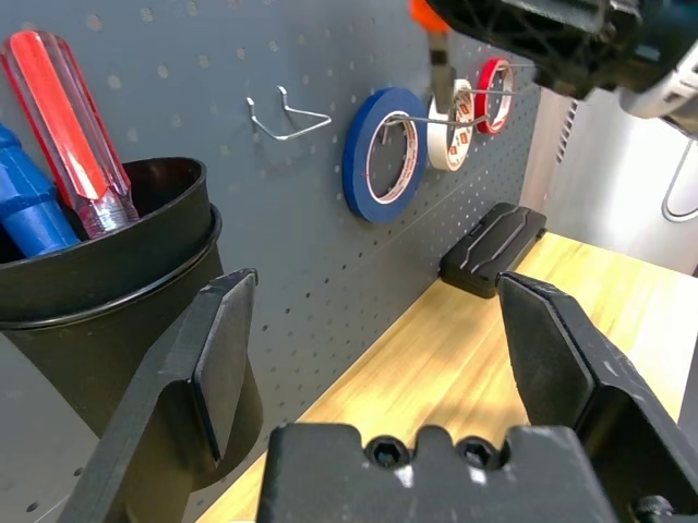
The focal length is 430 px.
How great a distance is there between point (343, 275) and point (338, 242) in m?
0.038

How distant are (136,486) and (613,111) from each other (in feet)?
3.359

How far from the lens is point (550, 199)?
1083mm

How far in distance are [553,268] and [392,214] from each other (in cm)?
32.3

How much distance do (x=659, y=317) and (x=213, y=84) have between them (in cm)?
55.4

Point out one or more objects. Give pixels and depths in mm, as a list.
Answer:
- black cup (104, 295): 119 mm
- blue tape roll (384, 153): 384 mm

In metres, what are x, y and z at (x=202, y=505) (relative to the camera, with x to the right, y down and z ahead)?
(-0.120, 0.203, 0.354)

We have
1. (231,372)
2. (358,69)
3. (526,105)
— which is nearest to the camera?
(231,372)

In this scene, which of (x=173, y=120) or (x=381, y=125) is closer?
(x=173, y=120)

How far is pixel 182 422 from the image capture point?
3.21 inches

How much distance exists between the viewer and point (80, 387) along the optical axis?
14.1 centimetres

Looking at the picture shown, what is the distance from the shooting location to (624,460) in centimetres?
7.6

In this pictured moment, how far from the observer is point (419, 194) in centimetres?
46.7

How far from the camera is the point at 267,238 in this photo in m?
0.308

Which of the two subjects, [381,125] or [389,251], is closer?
[381,125]

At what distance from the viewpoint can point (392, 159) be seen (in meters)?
0.397

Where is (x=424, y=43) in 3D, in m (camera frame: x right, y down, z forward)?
(0.070, -0.194, 0.380)

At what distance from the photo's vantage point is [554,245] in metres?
0.646
